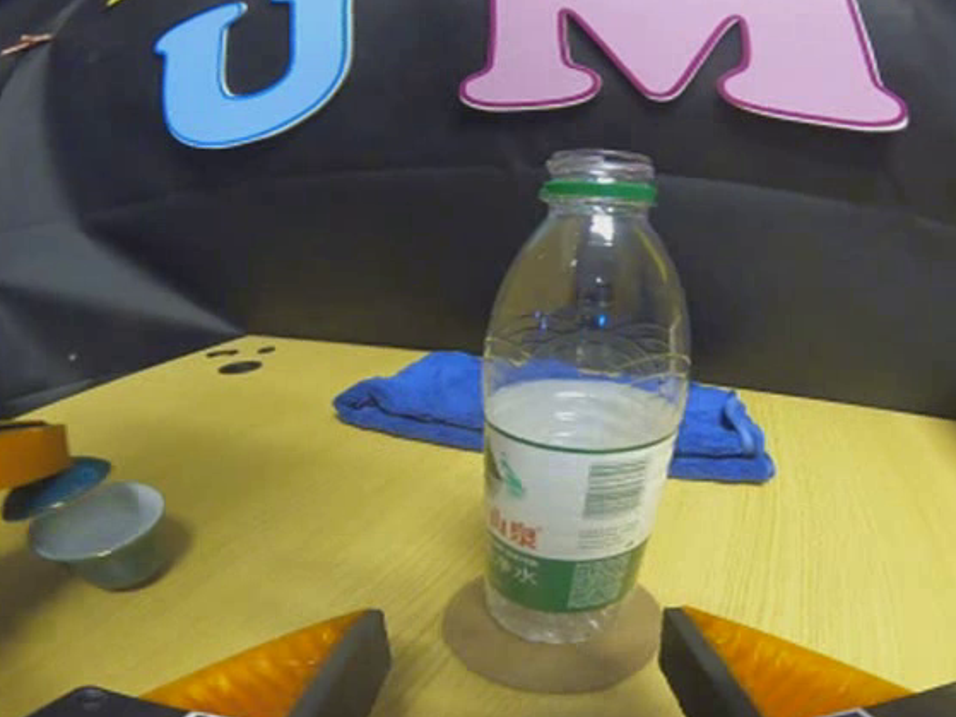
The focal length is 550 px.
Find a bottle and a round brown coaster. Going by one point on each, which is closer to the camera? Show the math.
Bottle: pixel (585, 339), depth ≈ 14.6 cm
Round brown coaster: pixel (532, 664), depth ≈ 20.3 cm
Compare the depths: 14.6 < 20.3
Answer: bottle
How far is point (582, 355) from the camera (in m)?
0.15
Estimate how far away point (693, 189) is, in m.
0.43
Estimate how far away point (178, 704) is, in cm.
7.9
